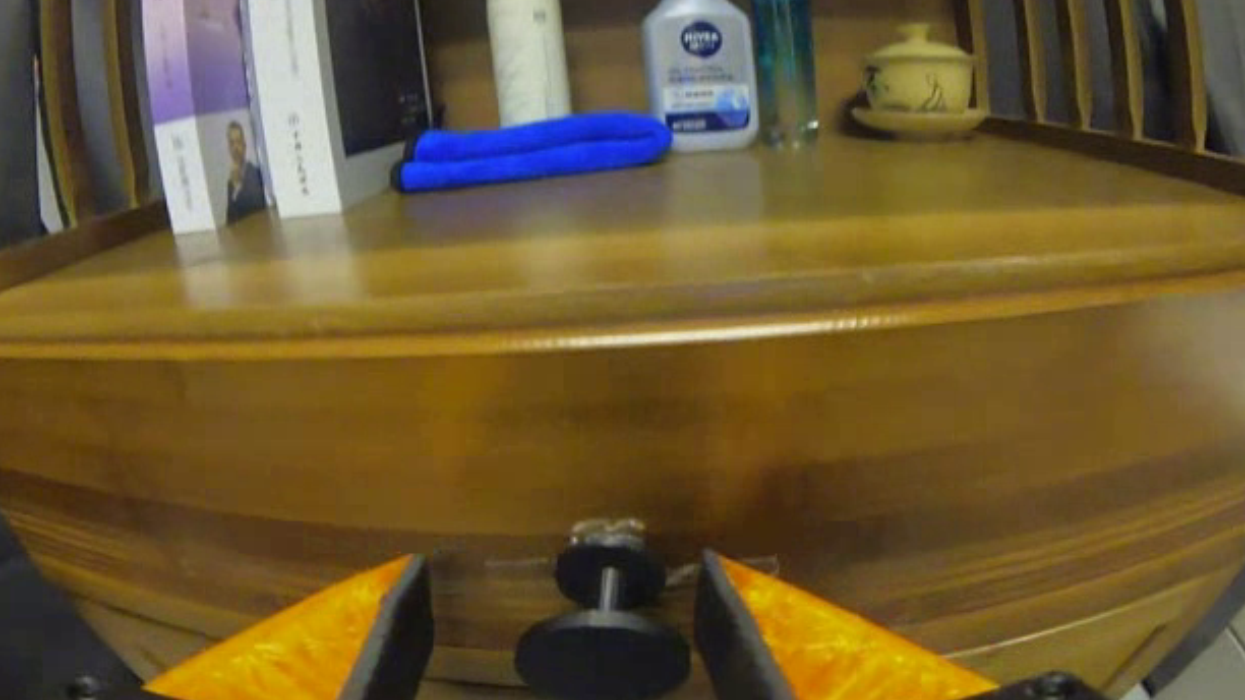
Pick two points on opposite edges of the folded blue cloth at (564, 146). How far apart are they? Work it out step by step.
Actual size ≈ 13.2 cm
Endpoints: (401, 165), (671, 134)
Apparent size = √((671 − 401)² + (165 − 134)²) = 272 px
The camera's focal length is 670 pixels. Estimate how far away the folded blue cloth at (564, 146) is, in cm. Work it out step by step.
Distance from the camera = focal length × actual size / apparent size = 670 × 13.2 / 272 = 32.5 cm
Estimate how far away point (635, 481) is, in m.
0.144
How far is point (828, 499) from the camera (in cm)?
14.2
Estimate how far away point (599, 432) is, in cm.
14.1
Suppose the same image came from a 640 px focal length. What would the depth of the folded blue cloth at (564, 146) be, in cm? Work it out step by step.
Distance from the camera = focal length × actual size / apparent size = 640 × 13.2 / 272 = 31.1 cm
